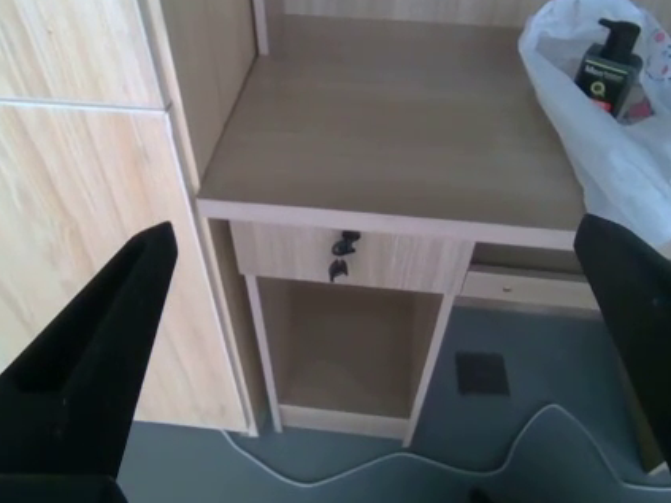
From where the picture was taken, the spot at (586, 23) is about 0.642 m away.
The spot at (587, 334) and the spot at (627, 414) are 0.185 m apart.
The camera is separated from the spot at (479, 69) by 0.713 m.
